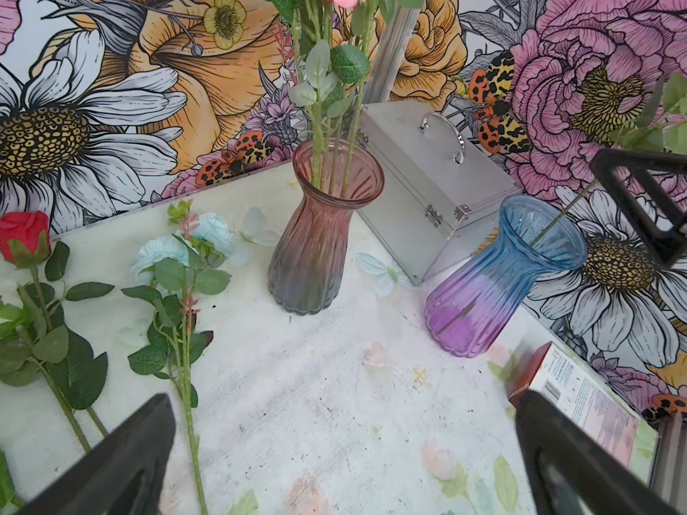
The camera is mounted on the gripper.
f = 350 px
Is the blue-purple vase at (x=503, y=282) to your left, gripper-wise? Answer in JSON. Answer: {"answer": false}
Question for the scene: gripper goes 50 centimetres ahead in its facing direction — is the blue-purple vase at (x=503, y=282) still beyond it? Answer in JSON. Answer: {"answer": false}
